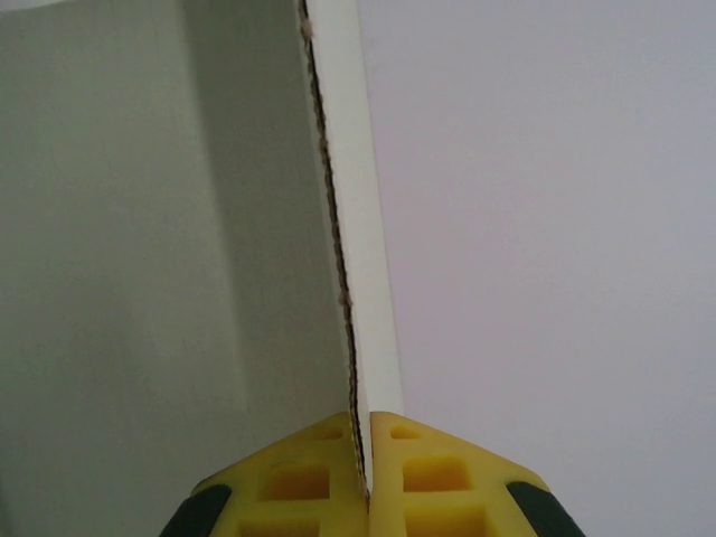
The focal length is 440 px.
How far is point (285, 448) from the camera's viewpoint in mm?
76

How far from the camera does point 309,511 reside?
0.058 metres

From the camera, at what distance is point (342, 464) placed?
69 mm

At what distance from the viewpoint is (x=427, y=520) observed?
5.9 cm

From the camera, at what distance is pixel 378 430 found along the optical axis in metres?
0.080

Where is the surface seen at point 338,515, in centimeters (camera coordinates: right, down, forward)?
(-0.3, 3.2, 5.6)

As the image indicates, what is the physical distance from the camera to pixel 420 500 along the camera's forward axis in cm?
5.9

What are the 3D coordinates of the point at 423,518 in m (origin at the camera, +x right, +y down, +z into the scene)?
(0.008, 0.034, 0.059)

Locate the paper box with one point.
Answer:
(157, 257)

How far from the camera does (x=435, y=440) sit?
7.7 centimetres

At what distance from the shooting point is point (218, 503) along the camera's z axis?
0.192 ft
